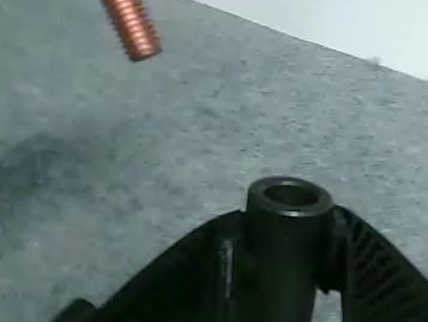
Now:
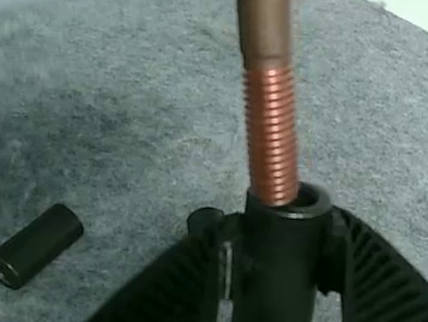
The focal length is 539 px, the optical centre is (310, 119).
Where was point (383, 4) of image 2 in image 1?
[377, 60]
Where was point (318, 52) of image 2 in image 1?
[318, 115]
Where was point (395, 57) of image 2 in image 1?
[393, 109]
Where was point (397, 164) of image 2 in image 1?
[406, 215]
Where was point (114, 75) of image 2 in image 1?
[124, 164]
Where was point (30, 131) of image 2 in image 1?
[47, 230]
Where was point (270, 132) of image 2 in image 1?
moved
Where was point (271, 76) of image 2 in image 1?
moved
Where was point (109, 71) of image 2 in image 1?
[119, 161]
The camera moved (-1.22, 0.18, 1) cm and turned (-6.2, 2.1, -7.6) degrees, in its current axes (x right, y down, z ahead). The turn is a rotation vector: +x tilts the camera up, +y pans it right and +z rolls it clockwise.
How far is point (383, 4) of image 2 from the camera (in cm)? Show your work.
In image 1: (377, 60)
Lens distortion: small
With the camera's turn undone = (377, 60) rotated by (6.2, -2.1, 7.6) degrees = (369, 9)
Shift in x = 369 - 383 = -14 px
Pixels from centre = 369 - 310 = 59 px
Depth = (focal length * move right - pixels from centre * move ahead) / shift = (539 * (-1.22) - 59 * 1) / (-14) = (-657.58 - 59) / (-14) = -716.58 / (-14) = 51.2 cm
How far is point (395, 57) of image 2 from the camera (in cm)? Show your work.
In image 1: (393, 109)
Lens distortion: small
With the camera's turn undone = (393, 109) rotated by (6.2, -2.1, 7.6) degrees = (378, 60)
Shift in x = 378 - 395 = -17 px
Pixels from centre = 378 - 310 = 68 px
Depth = (focal length * move right - pixels from centre * move ahead) / shift = (539 * (-1.22) - 68 * 1) / (-17) = (-657.58 - 68) / (-17) = -725.58 / (-17) = 42.7 cm
